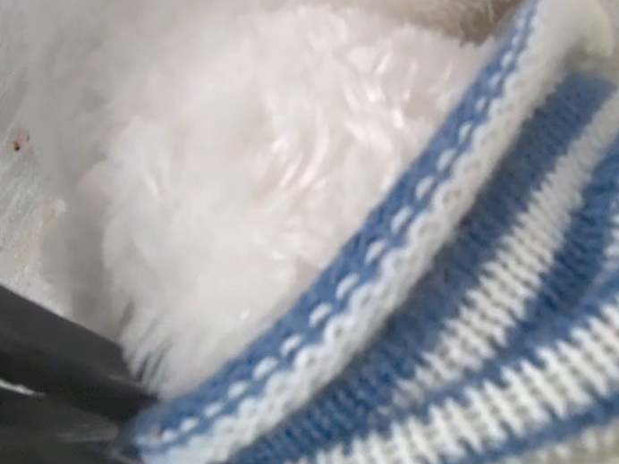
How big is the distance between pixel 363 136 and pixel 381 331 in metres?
0.024

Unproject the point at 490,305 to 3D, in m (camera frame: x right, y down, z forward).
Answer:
(0.021, 0.008, 0.067)

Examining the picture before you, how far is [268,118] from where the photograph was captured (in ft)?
0.287

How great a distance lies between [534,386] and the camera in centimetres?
5.9

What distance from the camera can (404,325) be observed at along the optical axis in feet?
0.229

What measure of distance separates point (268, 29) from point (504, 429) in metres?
0.066

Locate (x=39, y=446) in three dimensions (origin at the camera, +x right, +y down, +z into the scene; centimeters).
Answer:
(-3.2, 2.5, 7.8)

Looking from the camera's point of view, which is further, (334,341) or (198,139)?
(198,139)

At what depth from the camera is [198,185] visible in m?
0.091

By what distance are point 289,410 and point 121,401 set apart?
1.19 inches

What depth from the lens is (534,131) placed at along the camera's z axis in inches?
2.87

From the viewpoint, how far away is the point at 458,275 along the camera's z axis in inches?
2.71

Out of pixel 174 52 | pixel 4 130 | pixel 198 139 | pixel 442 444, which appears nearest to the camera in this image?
pixel 442 444

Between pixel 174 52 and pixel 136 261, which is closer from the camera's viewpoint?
pixel 136 261

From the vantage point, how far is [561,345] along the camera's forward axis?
0.060 m

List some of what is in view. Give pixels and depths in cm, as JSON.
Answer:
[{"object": "white teddy bear", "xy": [278, 74], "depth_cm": 9.0}]

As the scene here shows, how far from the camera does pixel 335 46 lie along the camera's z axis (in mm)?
88
